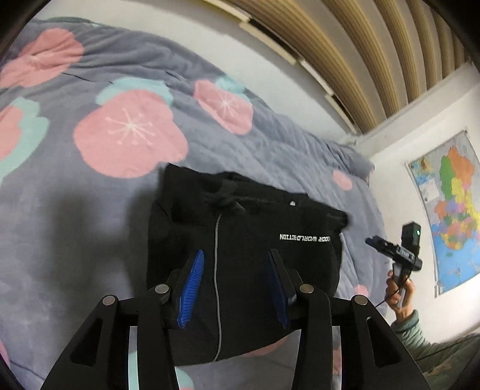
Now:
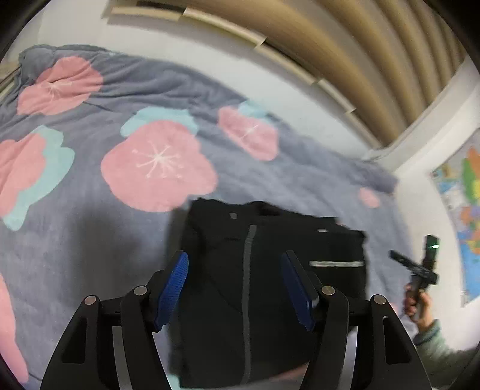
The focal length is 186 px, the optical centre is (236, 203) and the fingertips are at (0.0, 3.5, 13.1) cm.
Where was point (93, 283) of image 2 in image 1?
[62, 254]
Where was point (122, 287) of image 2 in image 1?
[89, 257]
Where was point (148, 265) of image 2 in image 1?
[114, 233]
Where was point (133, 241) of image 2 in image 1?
[101, 208]
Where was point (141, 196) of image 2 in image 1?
[111, 162]
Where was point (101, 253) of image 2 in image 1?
[70, 221]
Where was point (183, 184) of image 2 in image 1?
[154, 151]
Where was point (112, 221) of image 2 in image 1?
[82, 188]
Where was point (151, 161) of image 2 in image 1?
[123, 129]
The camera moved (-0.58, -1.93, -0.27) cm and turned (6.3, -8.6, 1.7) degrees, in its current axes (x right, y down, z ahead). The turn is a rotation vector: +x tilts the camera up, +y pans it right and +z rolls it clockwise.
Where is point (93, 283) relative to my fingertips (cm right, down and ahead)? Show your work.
In image 1: (62, 254)
Lens distortion: too large to triangulate
Estimated depth ≈ 18.2 cm
Right of the camera ≈ -19.9 cm
Down from the camera ≈ 11.0 cm
Offset = (right, down, depth) - fingertips = (-19.9, 11.0, 18.2) - (0.0, 3.5, 13.1) = (-19.9, 7.5, 5.1) cm
Between the fingers? no
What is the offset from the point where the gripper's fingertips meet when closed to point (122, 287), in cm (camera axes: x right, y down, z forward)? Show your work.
In image 1: (89, 257)
Lens distortion: too large to triangulate
Estimated depth ≈ 20.3 cm
Right of the camera ≈ -15.7 cm
Down from the camera ≈ 11.6 cm
Offset = (right, down, depth) - fingertips = (-15.7, 11.6, 20.3) - (0.0, 3.5, 13.1) = (-15.7, 8.1, 7.2) cm
Between the fingers? no
